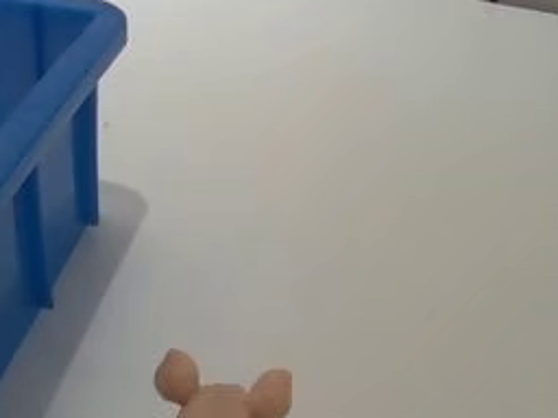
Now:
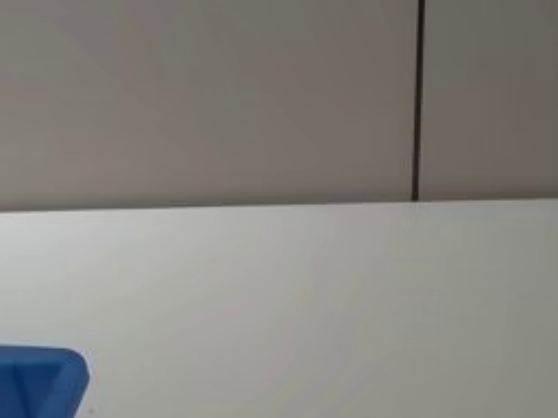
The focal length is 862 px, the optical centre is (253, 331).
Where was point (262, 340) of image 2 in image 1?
[310, 94]
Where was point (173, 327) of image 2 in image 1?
[209, 63]
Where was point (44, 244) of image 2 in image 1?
out of view
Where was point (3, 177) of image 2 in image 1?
out of view
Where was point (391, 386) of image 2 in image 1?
[452, 164]
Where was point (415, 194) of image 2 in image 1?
out of view
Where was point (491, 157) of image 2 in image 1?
out of view
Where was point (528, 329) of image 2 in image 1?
out of view
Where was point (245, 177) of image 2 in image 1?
out of view
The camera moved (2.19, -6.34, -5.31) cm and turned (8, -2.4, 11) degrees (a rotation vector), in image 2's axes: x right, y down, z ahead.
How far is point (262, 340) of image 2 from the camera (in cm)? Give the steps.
In image 1: (310, 94)
Lens distortion: small
Corrected for the turn = (310, 94) rotated by (-8, 2.4, -11) degrees = (310, 209)
Shift in y = 209 − 340 = -131 px
Pixels from centre = 209 − 331 = -122 px
Depth = (focal length × move down − pixels from centre × move ahead) / shift = (862 × (-6.34) − (-122) × (-5.31)) / (-131) = (-5465.08 − 647.82) / (-131) = -6112.9 / (-131) = 46.7 cm
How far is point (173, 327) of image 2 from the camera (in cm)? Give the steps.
In image 1: (209, 63)
Lens distortion: small
Corrected for the turn = (209, 63) rotated by (-8, 2.4, -11) degrees = (208, 199)
Shift in y = 199 − 327 = -128 px
Pixels from centre = 199 − 331 = -132 px
Depth = (focal length × move down − pixels from centre × move ahead) / shift = (862 × (-6.34) − (-132) × (-5.31)) / (-128) = (-5465.08 − 700.92) / (-128) = -6166 / (-128) = 48.2 cm
